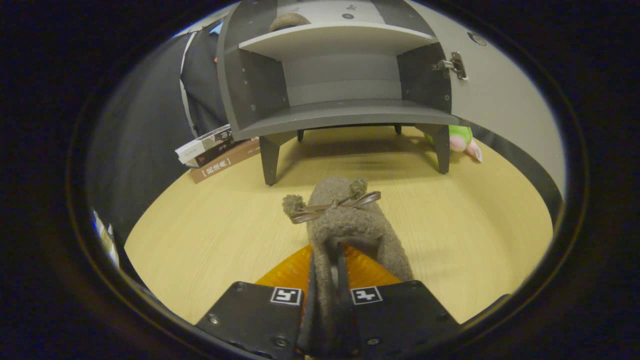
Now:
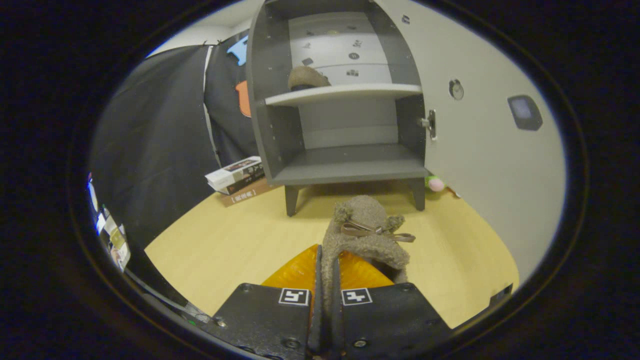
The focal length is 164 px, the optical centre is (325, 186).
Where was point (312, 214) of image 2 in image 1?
[298, 181]
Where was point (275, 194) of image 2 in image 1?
[253, 161]
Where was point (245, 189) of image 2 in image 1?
[218, 159]
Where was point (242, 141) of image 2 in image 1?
[219, 111]
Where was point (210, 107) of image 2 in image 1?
[187, 83]
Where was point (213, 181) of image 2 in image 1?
[180, 152]
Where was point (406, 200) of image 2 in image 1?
[422, 160]
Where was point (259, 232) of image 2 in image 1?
[230, 209]
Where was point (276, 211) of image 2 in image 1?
[253, 181]
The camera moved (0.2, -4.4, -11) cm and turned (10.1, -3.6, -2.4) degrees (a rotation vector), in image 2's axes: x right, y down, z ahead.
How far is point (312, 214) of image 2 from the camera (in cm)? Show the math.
Match in image 1: (298, 181)
Lens distortion: small
Without the rotation = (298, 181) rotated by (-10.1, 3.6, 2.4) degrees = (308, 209)
Disparity in y = 209 - 214 = -5 px, too small to triangulate
Estimated depth ≈ 43.3 cm
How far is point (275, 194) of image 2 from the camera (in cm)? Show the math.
Match in image 1: (253, 161)
Lens distortion: small
Without the rotation = (253, 161) rotated by (-10.1, 3.6, 2.4) degrees = (266, 188)
Disparity in x = 266 - 275 = -9 px, too small to triangulate
Estimated depth ≈ 57.3 cm
